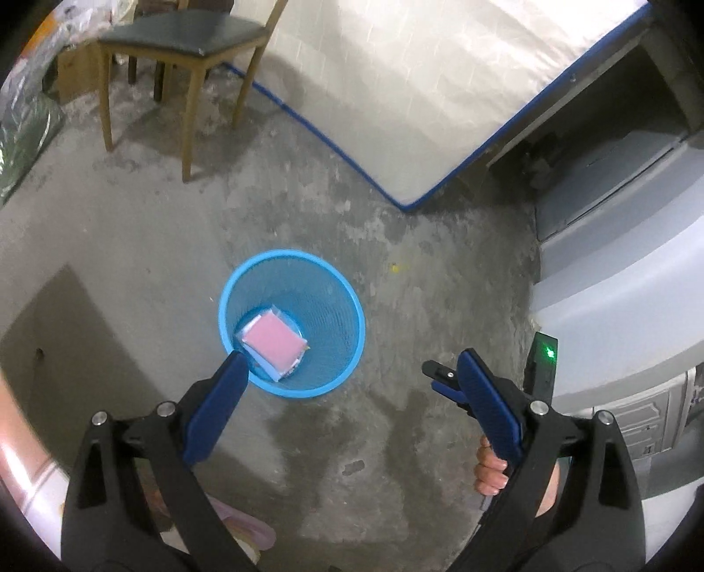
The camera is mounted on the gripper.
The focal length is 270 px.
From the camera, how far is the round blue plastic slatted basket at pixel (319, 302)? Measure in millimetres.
about 562 mm
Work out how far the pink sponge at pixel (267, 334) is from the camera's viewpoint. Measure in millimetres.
about 509 mm
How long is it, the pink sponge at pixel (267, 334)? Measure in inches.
about 4.7 in
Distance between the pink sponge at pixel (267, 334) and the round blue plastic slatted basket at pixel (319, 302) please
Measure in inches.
about 5.0 in
